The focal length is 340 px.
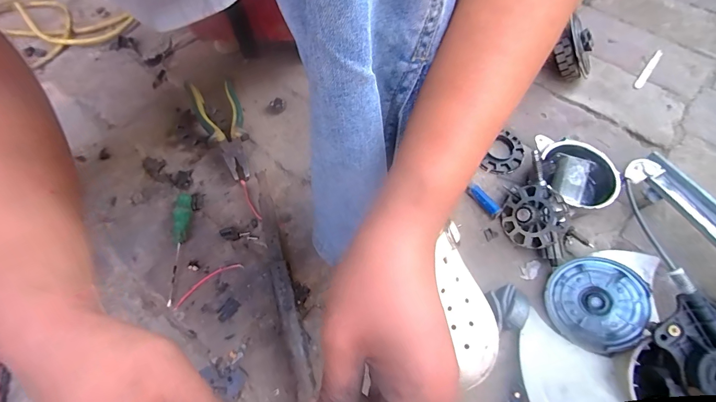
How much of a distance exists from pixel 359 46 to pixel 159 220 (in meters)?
0.42

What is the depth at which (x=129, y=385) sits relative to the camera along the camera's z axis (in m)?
0.15

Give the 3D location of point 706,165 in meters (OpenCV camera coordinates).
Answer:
(0.503, -0.052, 0.492)

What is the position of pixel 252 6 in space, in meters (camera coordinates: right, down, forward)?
(-0.157, -0.289, 0.506)

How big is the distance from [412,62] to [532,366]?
0.34 m

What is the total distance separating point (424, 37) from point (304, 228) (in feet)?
1.05

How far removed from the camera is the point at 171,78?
584 mm

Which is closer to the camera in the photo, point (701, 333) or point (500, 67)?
point (500, 67)

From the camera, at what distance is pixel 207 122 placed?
0.51 meters

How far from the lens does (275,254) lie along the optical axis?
0.42 meters

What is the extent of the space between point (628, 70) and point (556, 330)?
0.47 metres

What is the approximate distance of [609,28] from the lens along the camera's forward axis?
627 mm

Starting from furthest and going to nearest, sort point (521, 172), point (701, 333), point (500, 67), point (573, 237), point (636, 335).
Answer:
point (521, 172), point (573, 237), point (636, 335), point (701, 333), point (500, 67)

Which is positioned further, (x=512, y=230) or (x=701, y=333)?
(x=512, y=230)

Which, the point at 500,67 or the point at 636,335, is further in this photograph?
the point at 636,335

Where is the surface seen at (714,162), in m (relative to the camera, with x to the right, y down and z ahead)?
(0.516, -0.056, 0.495)

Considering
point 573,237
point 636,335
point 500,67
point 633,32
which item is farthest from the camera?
point 633,32

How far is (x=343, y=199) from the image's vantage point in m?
0.24

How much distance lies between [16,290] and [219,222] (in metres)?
0.30

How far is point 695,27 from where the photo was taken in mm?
618

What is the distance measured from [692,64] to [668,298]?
42.9 cm

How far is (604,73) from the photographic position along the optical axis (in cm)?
57.4

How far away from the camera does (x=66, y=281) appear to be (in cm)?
18.3
